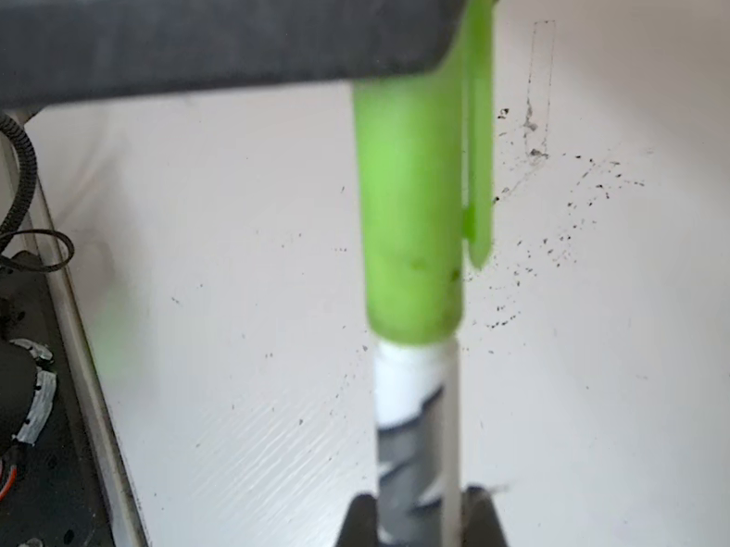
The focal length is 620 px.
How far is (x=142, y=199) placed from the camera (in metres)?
0.43

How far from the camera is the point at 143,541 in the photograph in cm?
33.6

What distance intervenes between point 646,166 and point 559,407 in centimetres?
11.3

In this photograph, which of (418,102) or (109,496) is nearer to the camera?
(418,102)

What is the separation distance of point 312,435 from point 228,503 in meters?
0.05

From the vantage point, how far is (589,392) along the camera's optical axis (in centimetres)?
26.2

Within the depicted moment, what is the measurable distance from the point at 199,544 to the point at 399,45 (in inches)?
12.25

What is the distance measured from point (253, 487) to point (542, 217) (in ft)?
0.60

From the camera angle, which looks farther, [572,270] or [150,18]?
[572,270]

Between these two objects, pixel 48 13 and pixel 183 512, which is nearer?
pixel 48 13

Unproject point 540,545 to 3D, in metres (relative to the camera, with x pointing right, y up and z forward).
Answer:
(0.069, -0.096, 0.254)

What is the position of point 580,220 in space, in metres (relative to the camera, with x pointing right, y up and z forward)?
(0.103, 0.025, 0.287)

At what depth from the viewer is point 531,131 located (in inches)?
12.43

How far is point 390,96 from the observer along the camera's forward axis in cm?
5.6

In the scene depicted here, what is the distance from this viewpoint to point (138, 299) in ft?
1.30

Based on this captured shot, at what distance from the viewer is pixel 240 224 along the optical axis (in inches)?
15.01

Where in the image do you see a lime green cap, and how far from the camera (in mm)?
(411, 212), 60 mm

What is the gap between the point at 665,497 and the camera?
0.24 meters
